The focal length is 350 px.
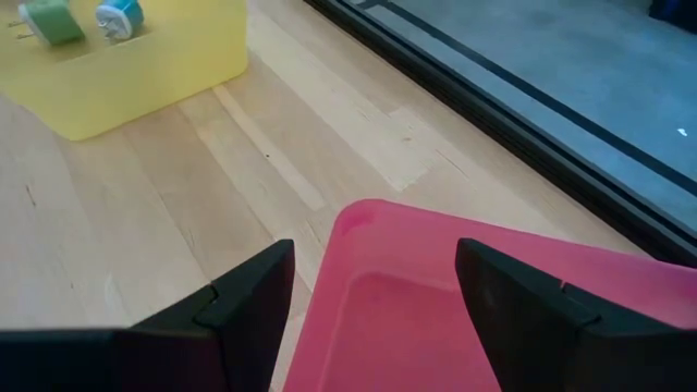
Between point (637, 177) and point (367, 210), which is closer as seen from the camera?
point (367, 210)

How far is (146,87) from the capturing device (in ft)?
0.93

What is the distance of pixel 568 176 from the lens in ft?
0.85

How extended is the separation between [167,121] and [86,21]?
20.3 centimetres

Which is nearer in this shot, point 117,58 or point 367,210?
point 367,210

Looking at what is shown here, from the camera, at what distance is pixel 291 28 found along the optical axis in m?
0.38

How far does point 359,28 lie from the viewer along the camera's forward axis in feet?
1.20

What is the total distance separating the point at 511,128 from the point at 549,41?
1988 millimetres

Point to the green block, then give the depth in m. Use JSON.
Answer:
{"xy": [46, 19], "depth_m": 0.337}

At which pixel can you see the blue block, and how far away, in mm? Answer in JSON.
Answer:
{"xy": [117, 16], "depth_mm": 345}

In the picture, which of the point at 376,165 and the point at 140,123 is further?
the point at 140,123

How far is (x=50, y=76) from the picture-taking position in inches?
9.32

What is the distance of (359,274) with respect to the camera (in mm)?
224

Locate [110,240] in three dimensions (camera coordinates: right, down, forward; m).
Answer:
(-0.159, 0.031, 0.236)

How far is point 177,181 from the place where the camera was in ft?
0.87

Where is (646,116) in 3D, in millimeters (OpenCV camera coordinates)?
(1325, -344, 1546)

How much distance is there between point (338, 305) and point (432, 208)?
0.10 metres

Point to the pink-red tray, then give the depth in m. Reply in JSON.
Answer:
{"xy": [437, 294], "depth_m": 0.219}

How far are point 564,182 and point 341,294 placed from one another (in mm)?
186

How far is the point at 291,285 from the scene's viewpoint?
100 millimetres
